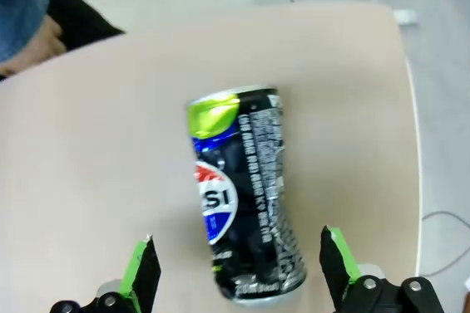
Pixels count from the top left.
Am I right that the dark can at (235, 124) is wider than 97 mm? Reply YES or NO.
NO.
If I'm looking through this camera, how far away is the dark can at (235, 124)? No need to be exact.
Approx. 14 cm.
